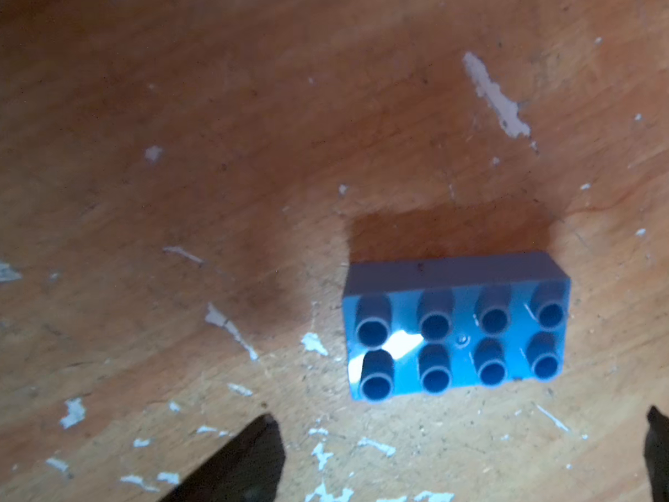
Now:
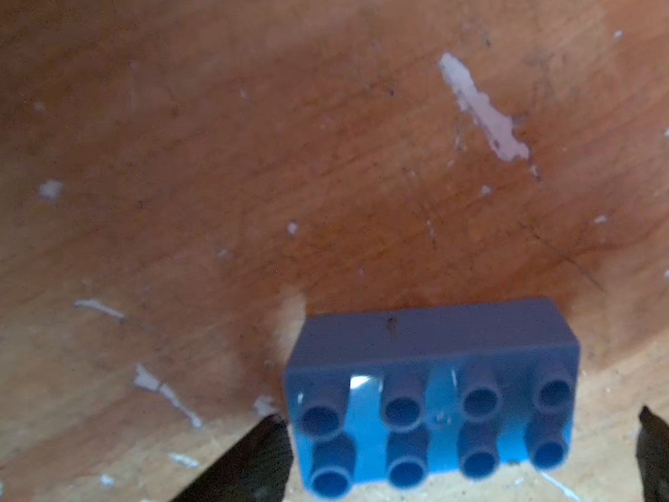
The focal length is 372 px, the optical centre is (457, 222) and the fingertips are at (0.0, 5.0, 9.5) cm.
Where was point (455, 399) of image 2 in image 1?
[474, 322]
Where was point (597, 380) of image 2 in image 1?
[583, 323]
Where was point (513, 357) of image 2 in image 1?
[519, 287]
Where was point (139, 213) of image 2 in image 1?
[222, 174]
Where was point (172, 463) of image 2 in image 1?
[231, 392]
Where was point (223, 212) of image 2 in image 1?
[289, 174]
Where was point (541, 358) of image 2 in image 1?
[541, 287]
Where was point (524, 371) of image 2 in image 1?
[527, 299]
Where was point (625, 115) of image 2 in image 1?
[604, 102]
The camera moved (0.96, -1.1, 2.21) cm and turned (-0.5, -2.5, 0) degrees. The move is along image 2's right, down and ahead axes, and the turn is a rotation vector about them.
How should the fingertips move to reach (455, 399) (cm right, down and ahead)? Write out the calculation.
Same point in image 1: (474, 322)
Lens distortion: small
Corrected for the turn = (474, 322) rotated by (0.5, 2.5, 0) degrees = (490, 319)
Shift in y = 319 − 399 = -80 px
Pixels from centre = 319 − 222 = 97 px
Depth = (focal length × move down − pixels from centre × move ahead) / shift = (372 × (-1.1) − 97 × 2.21) / (-80) = (-409.2 − 214.37) / (-80) = -623.57 / (-80) = 7.8 cm
Right of the camera ≈ 0.0 cm
Down from the camera ≈ 3.5 cm
Offset = (right, down, depth) − fingertips = (0.0, 3.5, 7.8) − (0.0, 5.0, 9.5) = (0.0, -1.5, -1.7) cm
Is that point where the fingertips would close? no
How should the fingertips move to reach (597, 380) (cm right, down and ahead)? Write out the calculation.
Same point in image 1: (583, 323)
Lens distortion: small
Corrected for the turn = (583, 323) rotated by (0.5, 2.5, 0) degrees = (601, 321)
Shift in y = 321 − 380 = -59 px
Pixels from centre = 321 − 222 = 99 px
Depth = (focal length × move down − pixels from centre × move ahead) / shift = (372 × (-1.1) − 99 × 2.21) / (-59) = (-409.2 − 218.79) / (-59) = -627.99 / (-59) = 10.6 cm
Right of the camera ≈ 4.0 cm
Down from the camera ≈ 4.2 cm
Offset = (right, down, depth) − fingertips = (4.0, 4.2, 10.6) − (0.0, 5.0, 9.5) = (4.0, -0.8, 1.1) cm
Is that point where the fingertips would close? maybe
